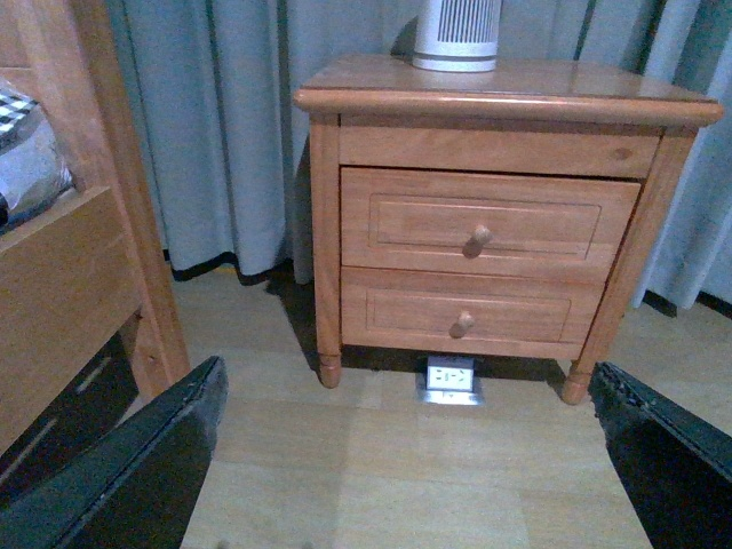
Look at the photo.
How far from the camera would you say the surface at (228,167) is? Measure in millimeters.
924 millimetres
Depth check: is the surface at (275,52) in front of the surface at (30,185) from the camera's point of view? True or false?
false
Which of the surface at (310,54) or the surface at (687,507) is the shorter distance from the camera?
the surface at (687,507)
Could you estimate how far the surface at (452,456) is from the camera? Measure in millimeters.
680 millimetres
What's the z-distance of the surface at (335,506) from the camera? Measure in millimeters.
613 millimetres
